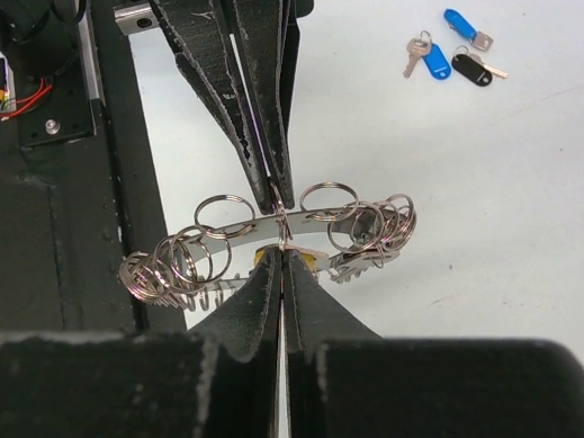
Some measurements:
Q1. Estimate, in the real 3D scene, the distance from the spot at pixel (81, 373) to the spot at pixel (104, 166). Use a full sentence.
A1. A straight line from the spot at pixel (81, 373) to the spot at pixel (104, 166) would be 42.9 centimetres long.

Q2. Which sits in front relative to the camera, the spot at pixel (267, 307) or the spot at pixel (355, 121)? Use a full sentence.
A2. When the spot at pixel (267, 307) and the spot at pixel (355, 121) are compared by distance to the camera, the closer is the spot at pixel (267, 307).

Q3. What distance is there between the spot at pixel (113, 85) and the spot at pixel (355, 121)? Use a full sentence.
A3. The spot at pixel (355, 121) lies at a distance from the spot at pixel (113, 85) of about 26.0 centimetres.

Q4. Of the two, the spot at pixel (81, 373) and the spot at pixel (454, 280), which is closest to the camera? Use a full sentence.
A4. The spot at pixel (81, 373) and the spot at pixel (454, 280) differ in depth, and the closer of them is the spot at pixel (81, 373).

